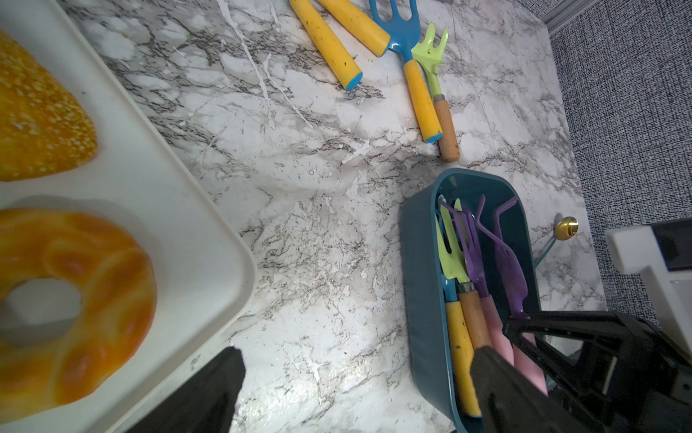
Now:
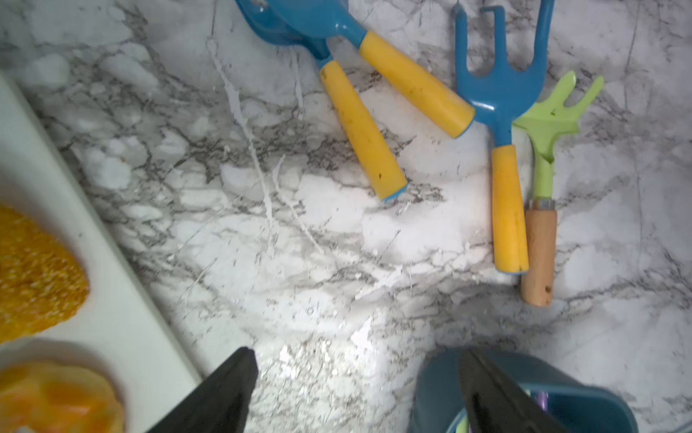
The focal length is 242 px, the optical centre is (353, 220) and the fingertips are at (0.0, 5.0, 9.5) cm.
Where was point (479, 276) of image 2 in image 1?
[417, 149]
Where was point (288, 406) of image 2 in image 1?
[309, 255]
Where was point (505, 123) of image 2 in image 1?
[406, 49]
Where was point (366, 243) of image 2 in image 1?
[341, 122]
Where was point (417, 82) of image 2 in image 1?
[354, 12]
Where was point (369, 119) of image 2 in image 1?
[330, 29]
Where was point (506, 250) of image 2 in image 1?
[427, 121]
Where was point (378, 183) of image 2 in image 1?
[344, 70]
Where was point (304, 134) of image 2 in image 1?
[282, 41]
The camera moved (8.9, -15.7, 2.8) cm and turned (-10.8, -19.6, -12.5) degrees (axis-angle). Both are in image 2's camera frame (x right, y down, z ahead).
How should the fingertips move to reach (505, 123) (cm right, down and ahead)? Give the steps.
In image 1: (406, 49)
Lens distortion: small, but non-square pixels can throw off triangulation
Depth by eye ≈ 19.9 cm
Right of the camera ≈ 12.5 cm
Down from the camera ≈ -7.5 cm
Offset = (right, down, depth) - fingertips = (12.5, -7.5, 19.9) - (0.0, 5.0, 9.5) = (12.5, -12.5, 10.4) cm
Between the fingers? no
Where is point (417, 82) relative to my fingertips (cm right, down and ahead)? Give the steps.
In image 1: (354, 12)
Lens distortion: small, but non-square pixels can throw off triangulation
Depth by eye ≈ 17.9 cm
Right of the camera ≈ 4.8 cm
Down from the camera ≈ -9.6 cm
Offset = (right, down, depth) - fingertips = (4.8, -9.6, 17.9) - (0.0, 5.0, 9.5) = (4.8, -14.6, 8.4) cm
Between the fingers? no
